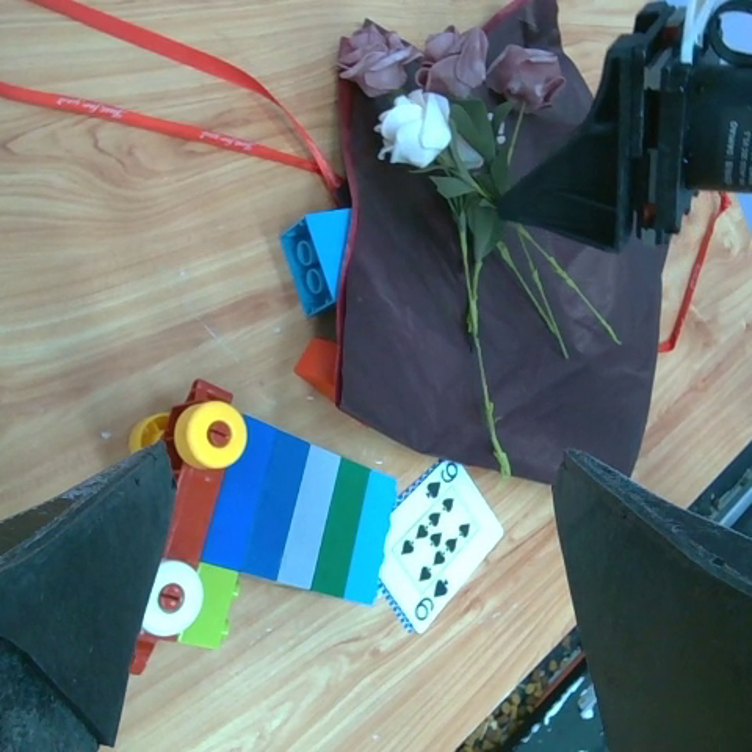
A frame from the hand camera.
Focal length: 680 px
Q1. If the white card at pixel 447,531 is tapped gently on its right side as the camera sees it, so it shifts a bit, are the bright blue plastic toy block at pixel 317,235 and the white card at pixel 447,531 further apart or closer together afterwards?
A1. Closer together

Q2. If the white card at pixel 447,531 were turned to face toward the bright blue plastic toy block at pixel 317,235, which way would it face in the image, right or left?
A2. Left

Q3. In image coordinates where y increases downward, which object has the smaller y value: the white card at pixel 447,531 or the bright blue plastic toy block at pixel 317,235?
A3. The bright blue plastic toy block

